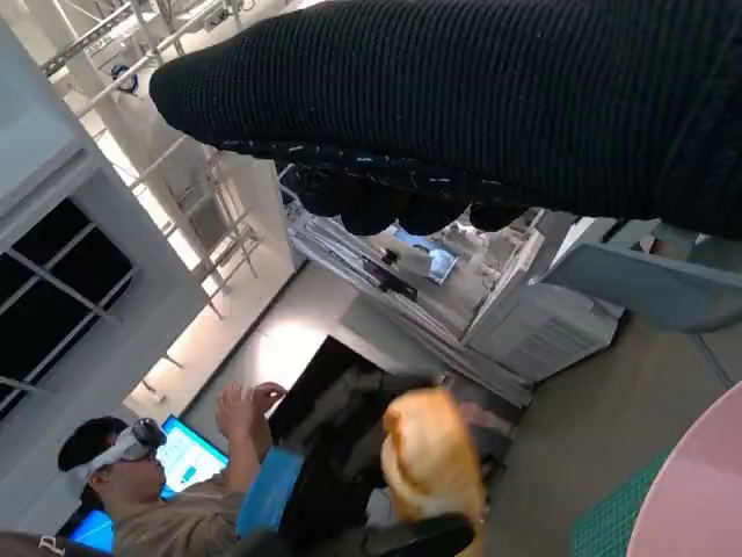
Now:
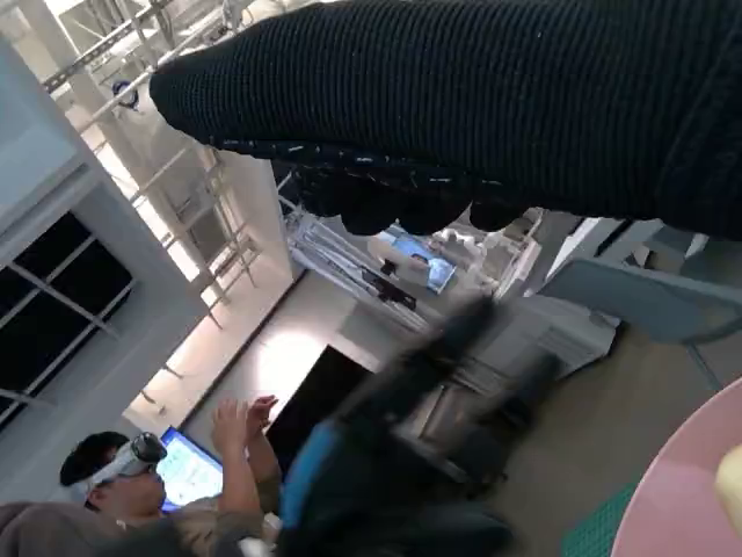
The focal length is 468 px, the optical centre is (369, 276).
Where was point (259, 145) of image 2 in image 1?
on the gripper
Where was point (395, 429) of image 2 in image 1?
moved
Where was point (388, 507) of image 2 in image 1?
moved
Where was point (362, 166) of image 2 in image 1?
on the gripper
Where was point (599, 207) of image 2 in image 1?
on the gripper
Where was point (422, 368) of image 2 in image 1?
moved
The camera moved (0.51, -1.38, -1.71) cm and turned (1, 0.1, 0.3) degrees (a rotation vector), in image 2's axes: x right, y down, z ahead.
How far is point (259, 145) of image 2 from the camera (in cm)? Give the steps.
Match in image 1: it moves with the camera, so can't triangulate
Depth ≈ 8.7 cm
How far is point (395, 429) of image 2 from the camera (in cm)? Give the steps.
Match in image 1: it moved, so can't triangulate
Depth ≈ 19.0 cm
